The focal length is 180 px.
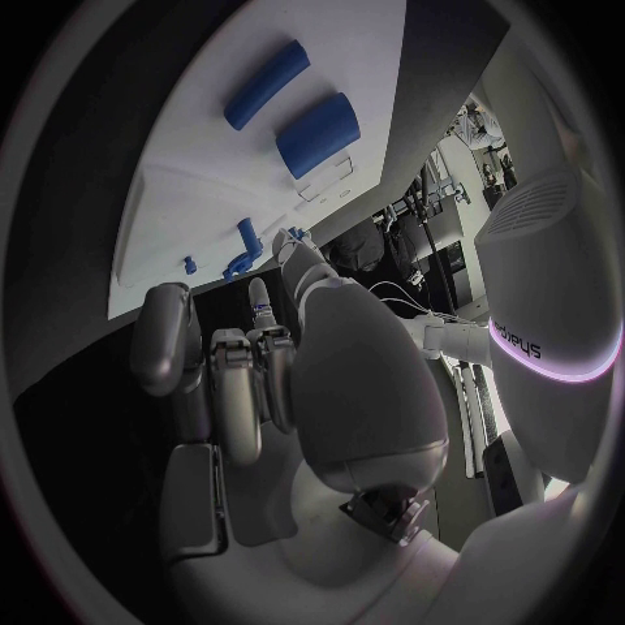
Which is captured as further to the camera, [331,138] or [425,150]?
[425,150]

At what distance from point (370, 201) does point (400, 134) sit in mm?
295

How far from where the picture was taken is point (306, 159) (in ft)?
0.364

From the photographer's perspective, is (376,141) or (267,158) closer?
(267,158)

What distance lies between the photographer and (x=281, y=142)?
4.15 inches

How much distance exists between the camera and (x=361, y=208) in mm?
499

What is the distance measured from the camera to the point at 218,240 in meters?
0.177

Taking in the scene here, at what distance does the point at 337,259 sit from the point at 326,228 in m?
1.067

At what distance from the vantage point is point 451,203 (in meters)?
1.190

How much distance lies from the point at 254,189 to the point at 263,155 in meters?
0.042

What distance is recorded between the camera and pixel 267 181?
160 millimetres

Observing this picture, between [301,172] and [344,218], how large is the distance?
438mm

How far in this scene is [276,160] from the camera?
0.137 m

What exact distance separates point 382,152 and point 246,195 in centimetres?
20.7

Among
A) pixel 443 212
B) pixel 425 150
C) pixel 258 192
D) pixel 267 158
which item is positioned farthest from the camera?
pixel 443 212

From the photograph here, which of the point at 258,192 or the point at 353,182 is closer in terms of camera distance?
the point at 258,192

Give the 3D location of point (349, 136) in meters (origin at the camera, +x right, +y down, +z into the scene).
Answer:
(0.031, -0.103, 0.100)

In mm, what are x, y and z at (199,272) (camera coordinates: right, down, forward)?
(-168, -49, 238)

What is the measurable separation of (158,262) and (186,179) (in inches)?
3.15

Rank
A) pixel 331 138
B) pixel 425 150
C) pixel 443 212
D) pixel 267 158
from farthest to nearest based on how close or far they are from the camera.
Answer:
1. pixel 443 212
2. pixel 425 150
3. pixel 267 158
4. pixel 331 138

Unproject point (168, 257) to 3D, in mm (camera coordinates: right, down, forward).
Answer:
(-138, -44, 137)

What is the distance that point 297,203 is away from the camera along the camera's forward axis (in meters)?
0.245

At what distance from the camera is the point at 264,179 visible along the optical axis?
0.154 meters
